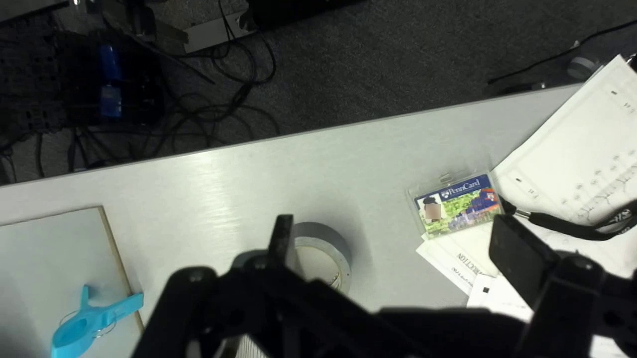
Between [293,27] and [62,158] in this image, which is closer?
[293,27]

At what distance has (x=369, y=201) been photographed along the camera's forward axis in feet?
1.434

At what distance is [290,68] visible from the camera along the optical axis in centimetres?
111.3

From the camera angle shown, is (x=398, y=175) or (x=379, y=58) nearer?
(x=398, y=175)

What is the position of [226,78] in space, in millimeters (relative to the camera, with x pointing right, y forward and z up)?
(-292, 1140, 317)

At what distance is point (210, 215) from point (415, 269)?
0.265 meters

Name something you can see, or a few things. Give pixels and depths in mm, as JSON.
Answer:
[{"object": "blue clamp", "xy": [80, 323], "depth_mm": 413}, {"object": "tabletop", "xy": [378, 153], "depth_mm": 422}, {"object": "papers", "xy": [592, 144], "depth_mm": 401}, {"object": "tape", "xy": [341, 243], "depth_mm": 430}, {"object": "board", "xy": [50, 258], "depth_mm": 485}, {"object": "card", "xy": [458, 204], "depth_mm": 415}]

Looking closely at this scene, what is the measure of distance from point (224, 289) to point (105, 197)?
42.9 centimetres

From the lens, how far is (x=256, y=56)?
43.88 inches

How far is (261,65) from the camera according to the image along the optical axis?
1.119 metres

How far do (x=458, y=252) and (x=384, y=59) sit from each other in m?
0.784

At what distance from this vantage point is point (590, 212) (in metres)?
0.414

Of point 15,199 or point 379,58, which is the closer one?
point 15,199

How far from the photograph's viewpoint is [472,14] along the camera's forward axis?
104.2 centimetres

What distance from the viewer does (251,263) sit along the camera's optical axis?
0.114m

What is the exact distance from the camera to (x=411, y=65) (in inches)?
42.58

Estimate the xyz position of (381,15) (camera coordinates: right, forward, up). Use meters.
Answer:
(0.179, 1.060, 0.478)

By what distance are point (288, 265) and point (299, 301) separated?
3.9 cm
